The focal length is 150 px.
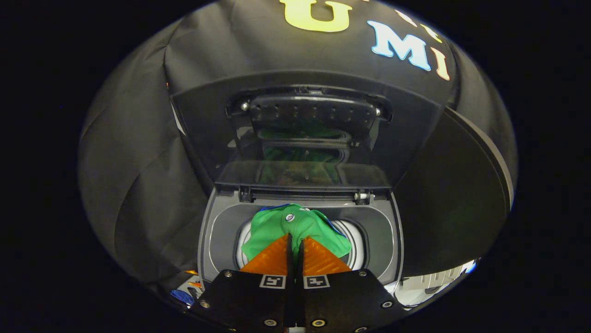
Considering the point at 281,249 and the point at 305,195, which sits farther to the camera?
the point at 305,195

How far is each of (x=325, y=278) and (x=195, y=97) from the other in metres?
0.233

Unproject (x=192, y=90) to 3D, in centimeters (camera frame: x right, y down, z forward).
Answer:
(-13.0, -11.5, 12.1)

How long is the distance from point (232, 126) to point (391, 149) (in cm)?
22.2

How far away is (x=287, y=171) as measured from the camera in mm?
239

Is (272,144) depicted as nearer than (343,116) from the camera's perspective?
No

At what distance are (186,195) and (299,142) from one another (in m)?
0.648

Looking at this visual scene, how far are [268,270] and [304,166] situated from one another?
17.4 centimetres

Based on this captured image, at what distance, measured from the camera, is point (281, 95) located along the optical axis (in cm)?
13.9

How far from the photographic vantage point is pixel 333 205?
277mm

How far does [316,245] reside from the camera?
11.5 centimetres

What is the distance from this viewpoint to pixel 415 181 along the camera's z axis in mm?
279

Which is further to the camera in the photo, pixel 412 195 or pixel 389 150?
pixel 412 195

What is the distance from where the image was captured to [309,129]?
17.2 centimetres

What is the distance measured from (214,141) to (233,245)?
0.237 meters

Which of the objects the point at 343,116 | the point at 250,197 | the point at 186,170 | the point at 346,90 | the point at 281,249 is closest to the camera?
the point at 281,249

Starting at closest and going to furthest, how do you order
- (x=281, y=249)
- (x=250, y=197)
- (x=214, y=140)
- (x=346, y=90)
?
(x=281, y=249), (x=346, y=90), (x=214, y=140), (x=250, y=197)

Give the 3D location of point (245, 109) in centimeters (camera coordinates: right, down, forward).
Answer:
(-6.1, -8.3, 15.1)

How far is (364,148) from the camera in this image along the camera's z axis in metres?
0.193

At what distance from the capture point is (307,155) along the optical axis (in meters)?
0.208

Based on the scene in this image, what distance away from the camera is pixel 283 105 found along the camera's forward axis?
0.147 metres

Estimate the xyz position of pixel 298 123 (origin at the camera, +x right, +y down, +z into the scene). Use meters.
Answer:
(-0.001, -0.065, 0.164)

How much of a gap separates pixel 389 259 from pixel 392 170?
0.623 ft
